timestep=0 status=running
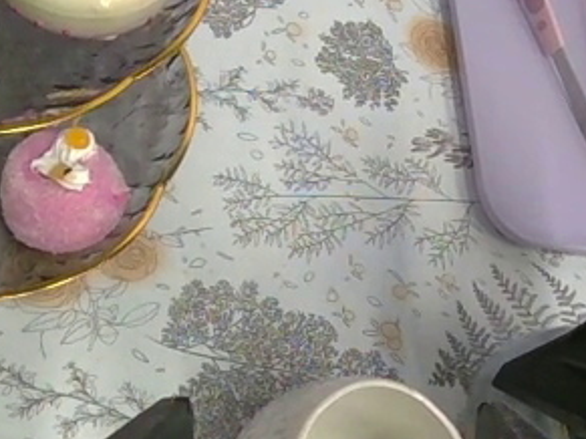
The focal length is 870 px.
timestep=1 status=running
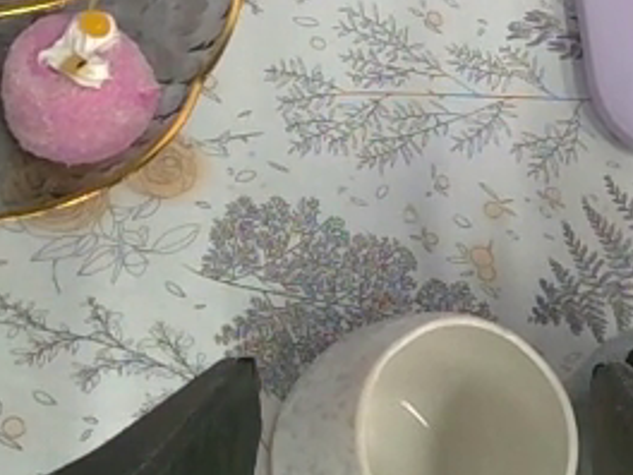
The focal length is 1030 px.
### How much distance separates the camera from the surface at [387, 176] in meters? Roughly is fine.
Approx. 0.45 meters

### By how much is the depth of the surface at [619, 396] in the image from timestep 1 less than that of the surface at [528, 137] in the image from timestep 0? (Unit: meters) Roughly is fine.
0.43 meters

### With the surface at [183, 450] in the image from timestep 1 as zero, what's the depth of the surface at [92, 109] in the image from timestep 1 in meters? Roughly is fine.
Approx. 0.27 meters

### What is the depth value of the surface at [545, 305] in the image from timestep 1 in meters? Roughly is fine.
Approx. 0.45 meters

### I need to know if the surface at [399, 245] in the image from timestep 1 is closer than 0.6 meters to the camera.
Yep

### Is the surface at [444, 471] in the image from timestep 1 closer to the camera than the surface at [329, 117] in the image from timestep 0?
Yep

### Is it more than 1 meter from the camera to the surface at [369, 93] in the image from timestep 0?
Nope

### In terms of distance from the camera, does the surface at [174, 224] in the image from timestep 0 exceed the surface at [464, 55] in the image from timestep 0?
Nope

